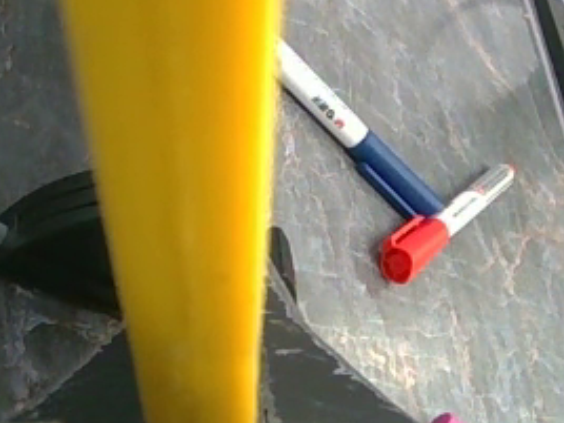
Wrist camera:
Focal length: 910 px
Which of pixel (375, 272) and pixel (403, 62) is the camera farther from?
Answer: Pixel (403, 62).
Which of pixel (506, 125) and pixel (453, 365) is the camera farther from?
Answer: Pixel (506, 125).
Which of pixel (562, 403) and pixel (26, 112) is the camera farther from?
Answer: Pixel (562, 403).
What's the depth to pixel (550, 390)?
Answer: Approx. 0.355 m.
